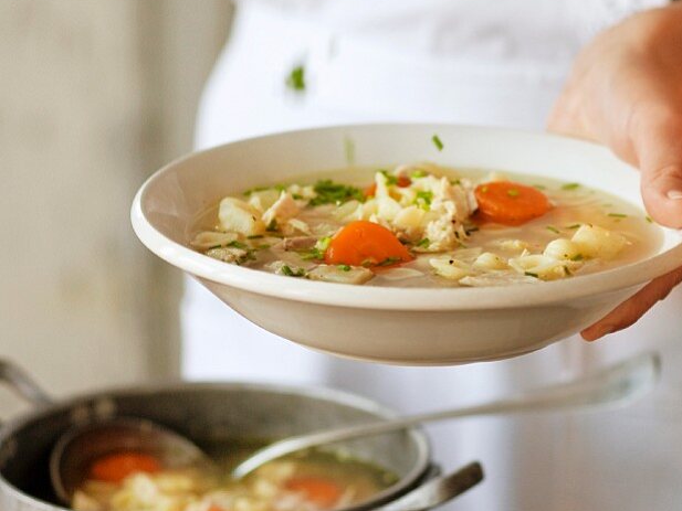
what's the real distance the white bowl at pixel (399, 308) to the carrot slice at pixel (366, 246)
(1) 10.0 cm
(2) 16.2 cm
1
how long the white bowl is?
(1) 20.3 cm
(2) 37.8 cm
1
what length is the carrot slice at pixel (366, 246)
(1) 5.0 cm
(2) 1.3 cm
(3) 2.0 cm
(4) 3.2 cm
4
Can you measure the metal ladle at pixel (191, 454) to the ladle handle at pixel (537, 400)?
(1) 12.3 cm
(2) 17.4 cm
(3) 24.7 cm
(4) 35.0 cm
2
